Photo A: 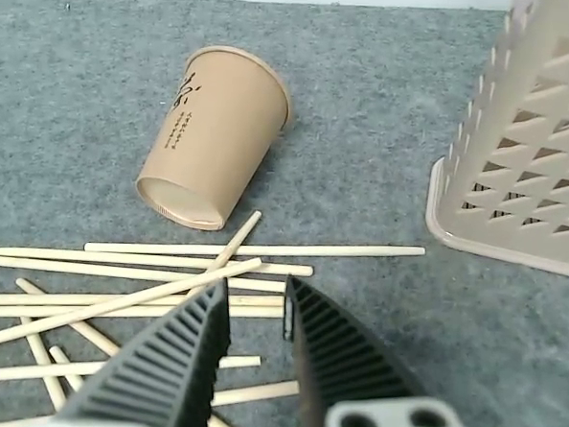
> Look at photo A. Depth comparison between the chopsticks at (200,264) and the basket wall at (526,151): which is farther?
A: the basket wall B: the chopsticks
B
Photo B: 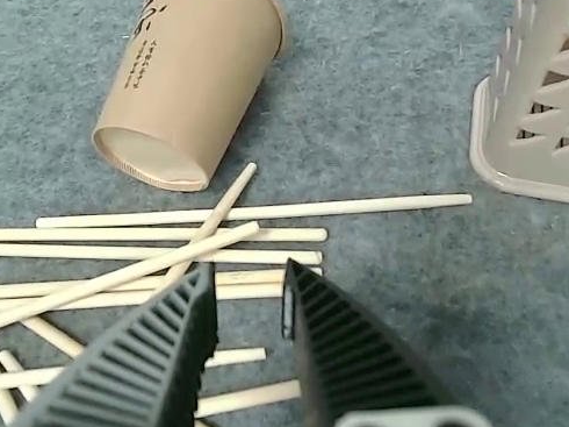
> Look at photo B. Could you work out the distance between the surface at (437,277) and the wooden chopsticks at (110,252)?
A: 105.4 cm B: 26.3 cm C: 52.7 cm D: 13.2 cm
D
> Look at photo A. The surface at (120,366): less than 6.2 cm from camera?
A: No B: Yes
A
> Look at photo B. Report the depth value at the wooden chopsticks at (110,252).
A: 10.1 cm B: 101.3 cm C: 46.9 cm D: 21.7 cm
D
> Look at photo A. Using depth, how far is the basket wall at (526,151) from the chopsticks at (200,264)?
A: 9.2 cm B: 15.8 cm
B
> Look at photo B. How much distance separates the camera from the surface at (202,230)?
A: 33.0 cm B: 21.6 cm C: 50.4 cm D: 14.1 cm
B
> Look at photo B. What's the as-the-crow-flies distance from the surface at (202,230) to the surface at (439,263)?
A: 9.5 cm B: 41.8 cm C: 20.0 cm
A
